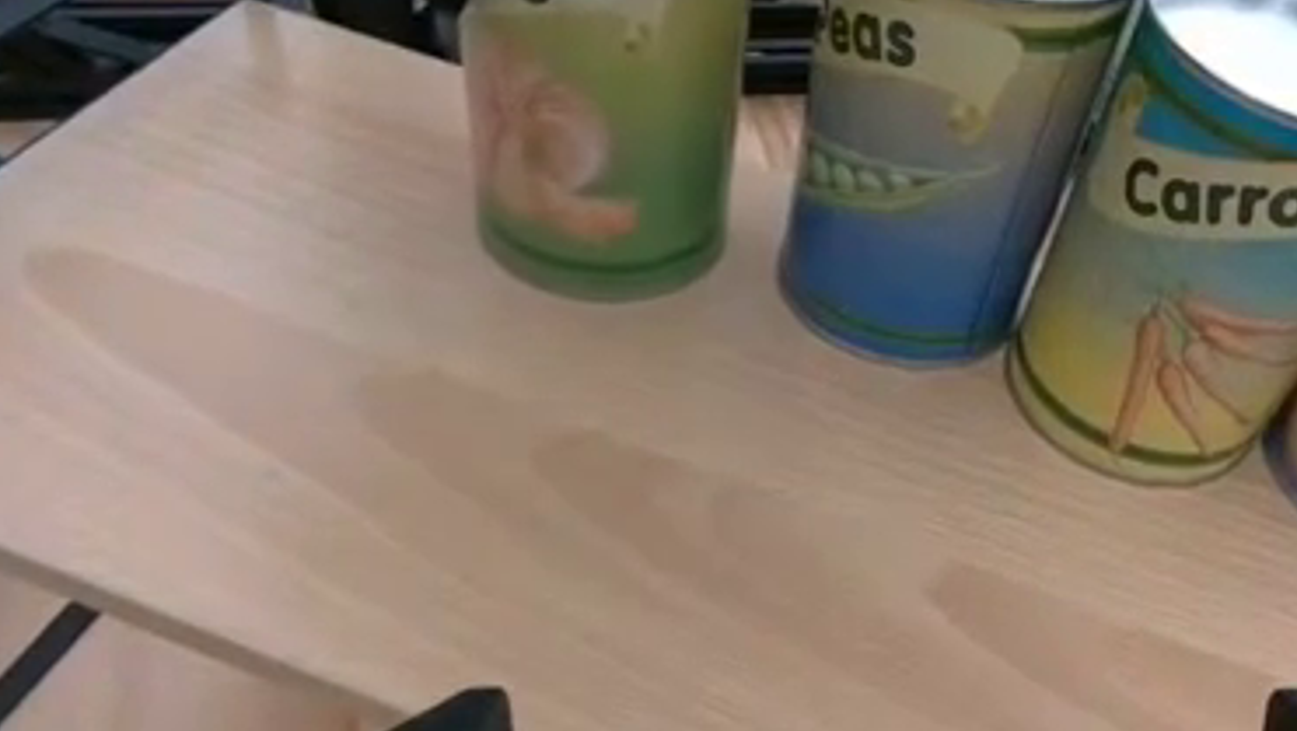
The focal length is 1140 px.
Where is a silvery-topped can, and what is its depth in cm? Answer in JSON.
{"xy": [603, 22], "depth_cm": 23.1}
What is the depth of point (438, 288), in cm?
28.4
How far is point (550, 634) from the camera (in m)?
0.229
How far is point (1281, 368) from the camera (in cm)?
24.8
